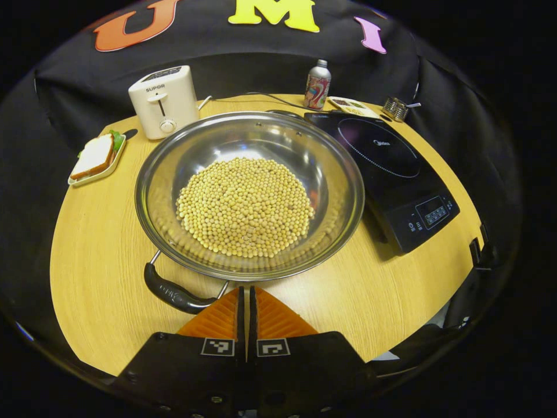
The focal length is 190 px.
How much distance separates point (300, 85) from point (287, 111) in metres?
0.329

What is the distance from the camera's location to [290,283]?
7.91 inches

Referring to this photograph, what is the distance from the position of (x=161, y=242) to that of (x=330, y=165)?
228 millimetres

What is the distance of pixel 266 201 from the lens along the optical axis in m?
0.249

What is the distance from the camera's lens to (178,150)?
0.233 metres

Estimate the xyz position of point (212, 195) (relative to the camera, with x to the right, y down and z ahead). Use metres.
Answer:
(-0.090, -0.021, 0.243)

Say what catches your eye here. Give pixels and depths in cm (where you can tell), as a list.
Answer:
- pot [249,194]: 25.1 cm
- bench [103,279]: 15.0 cm
- black handle [173,292]
- induction cooktop [392,168]: 27.5 cm

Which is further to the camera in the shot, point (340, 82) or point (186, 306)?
point (340, 82)

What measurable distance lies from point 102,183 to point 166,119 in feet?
0.640

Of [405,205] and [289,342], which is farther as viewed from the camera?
[405,205]

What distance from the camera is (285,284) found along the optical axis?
20.0 centimetres

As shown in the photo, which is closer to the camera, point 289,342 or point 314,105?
point 289,342

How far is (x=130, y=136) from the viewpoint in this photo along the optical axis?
0.326 m

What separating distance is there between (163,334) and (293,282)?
6.45 inches

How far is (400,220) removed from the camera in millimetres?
217

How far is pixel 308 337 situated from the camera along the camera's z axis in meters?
0.070

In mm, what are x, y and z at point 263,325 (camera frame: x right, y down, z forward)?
(-6, 78, 89)

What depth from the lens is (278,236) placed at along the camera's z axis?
0.729 feet
